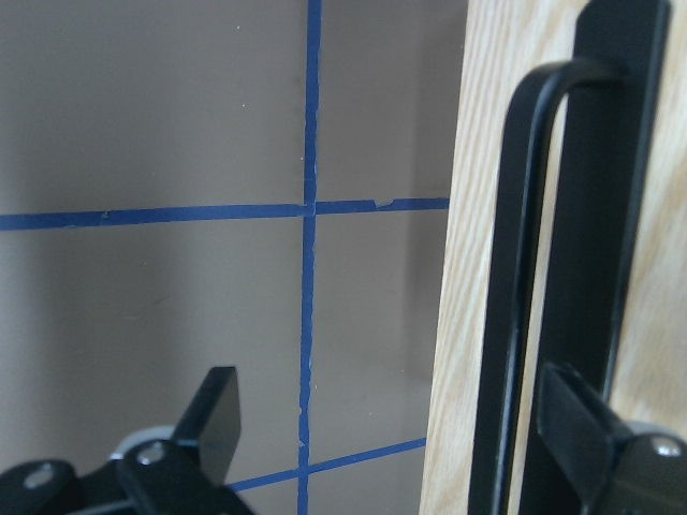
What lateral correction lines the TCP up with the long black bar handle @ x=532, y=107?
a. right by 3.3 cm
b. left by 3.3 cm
a. right by 3.3 cm

